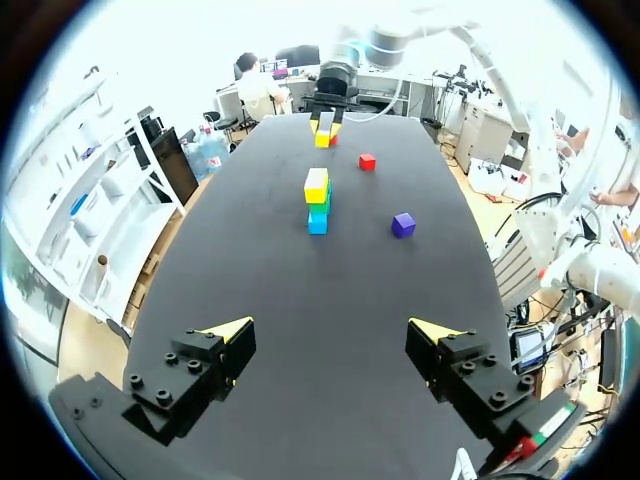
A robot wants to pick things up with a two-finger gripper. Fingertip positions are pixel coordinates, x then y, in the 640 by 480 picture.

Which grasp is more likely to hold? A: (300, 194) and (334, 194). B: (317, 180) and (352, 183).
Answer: A

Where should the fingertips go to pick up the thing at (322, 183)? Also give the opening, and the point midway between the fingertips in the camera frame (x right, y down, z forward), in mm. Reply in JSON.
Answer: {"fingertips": [[301, 196], [332, 195]], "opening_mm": 53, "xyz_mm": [-23, -84, 355]}

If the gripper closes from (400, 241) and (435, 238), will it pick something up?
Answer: No

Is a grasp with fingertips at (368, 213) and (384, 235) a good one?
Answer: No

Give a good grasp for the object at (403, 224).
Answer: [[383, 230], [420, 227]]

